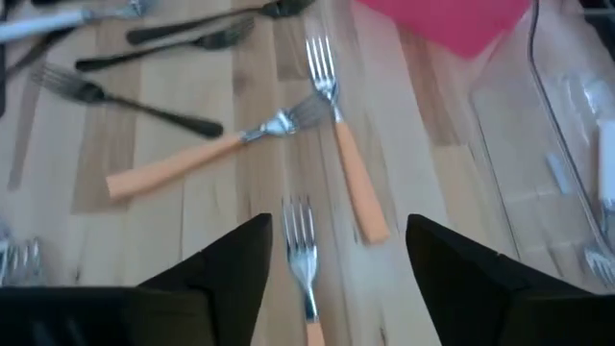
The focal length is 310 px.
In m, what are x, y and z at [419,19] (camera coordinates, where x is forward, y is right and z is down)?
(0.320, 0.111, -0.160)

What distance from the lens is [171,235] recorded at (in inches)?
9.66

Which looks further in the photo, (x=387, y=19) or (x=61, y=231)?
(x=387, y=19)

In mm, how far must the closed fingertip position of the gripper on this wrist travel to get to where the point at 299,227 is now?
146

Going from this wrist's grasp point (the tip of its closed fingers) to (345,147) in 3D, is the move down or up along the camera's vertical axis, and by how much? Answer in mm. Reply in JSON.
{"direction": "up", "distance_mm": 43}

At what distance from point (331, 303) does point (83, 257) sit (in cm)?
19.3

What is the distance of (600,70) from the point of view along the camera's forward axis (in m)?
0.323

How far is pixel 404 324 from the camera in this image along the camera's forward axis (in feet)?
0.755

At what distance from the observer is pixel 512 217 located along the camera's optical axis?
26.3 cm

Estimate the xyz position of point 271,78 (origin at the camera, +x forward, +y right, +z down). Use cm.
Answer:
(30.3, -3.9, -9.4)

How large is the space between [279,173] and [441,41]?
0.221 m

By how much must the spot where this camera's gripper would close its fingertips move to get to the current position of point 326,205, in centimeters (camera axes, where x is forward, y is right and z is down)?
(15.1, 0.2, 0.7)

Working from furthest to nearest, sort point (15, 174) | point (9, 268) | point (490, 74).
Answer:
point (490, 74), point (15, 174), point (9, 268)

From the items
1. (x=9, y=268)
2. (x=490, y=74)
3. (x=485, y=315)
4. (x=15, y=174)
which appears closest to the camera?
(x=485, y=315)

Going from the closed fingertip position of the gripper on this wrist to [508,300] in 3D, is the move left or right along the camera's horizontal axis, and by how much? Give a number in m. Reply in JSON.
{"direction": "right", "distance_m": 0.027}

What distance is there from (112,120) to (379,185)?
0.244 metres

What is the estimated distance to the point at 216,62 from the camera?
30.6 cm

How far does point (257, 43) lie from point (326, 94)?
3.64 inches

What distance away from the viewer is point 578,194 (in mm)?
272

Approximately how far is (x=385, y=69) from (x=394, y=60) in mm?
16

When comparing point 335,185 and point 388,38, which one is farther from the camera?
point 388,38

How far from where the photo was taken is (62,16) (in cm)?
30.9

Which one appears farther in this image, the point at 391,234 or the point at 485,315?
the point at 391,234

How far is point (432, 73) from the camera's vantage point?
31.3 centimetres

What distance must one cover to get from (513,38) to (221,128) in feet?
1.062

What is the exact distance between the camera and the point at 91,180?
258 millimetres

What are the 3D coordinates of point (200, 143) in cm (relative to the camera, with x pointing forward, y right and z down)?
(27.4, -9.8, -2.7)
